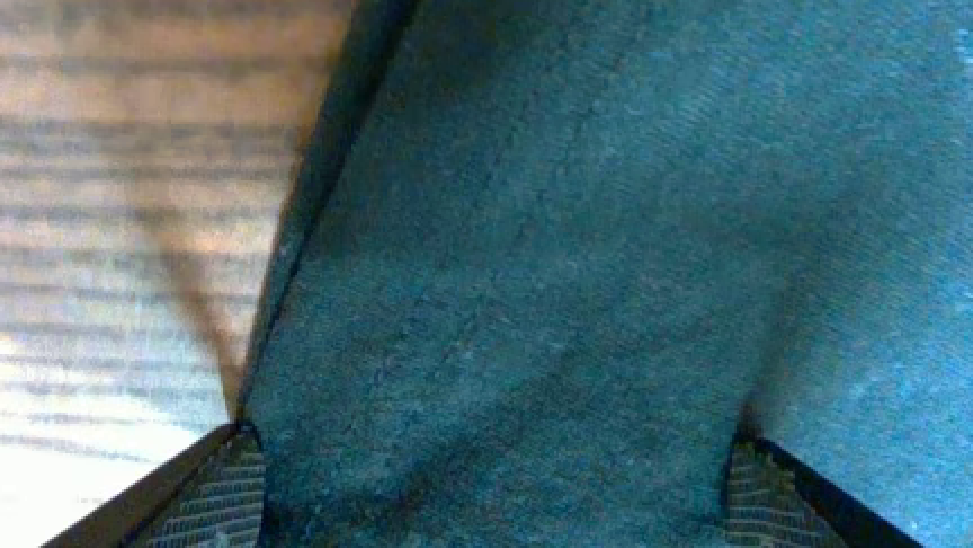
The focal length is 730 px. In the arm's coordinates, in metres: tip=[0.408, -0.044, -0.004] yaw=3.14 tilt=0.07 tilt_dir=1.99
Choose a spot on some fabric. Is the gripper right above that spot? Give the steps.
Fabric: at (778, 170)
Where the gripper would land: (490, 466)
Offset right in the picture ≈ 0.030 m
Offset up in the picture ≈ 0.042 m
Picture right, in the arm's axes = (cos(yaw), sin(yaw)) = (cos(3.14), sin(3.14)) = (-1.000, 0.002)
Picture up, in the arm's axes = (-sin(yaw), cos(yaw)) = (-0.002, -1.000)
Move = offset right × picture right + offset up × picture up = 0.030 × (-1.000, 0.002) + 0.042 × (-0.002, -1.000) = (-0.030, -0.042) m
New position = tip + move = (0.408, -0.044) + (-0.030, -0.042) = (0.378, -0.086) m
Distance to move = √((-0.030)² + (-0.042)²) = 0.052 m
Lined up (within 0.02 m)? 0.052 ≥ 0.02, so no
